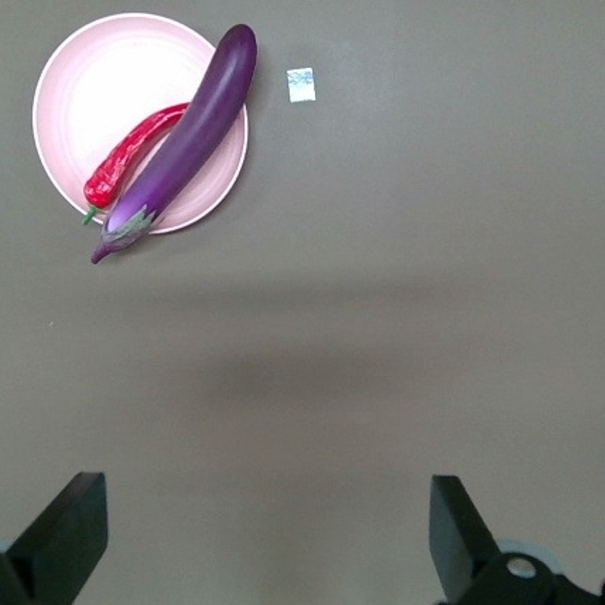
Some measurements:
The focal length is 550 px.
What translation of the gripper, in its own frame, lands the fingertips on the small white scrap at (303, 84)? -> 0.3 inches to the right, 8.5 inches up, 15.0 inches forward
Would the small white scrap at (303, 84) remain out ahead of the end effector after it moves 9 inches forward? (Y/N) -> Y
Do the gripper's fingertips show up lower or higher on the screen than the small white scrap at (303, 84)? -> lower
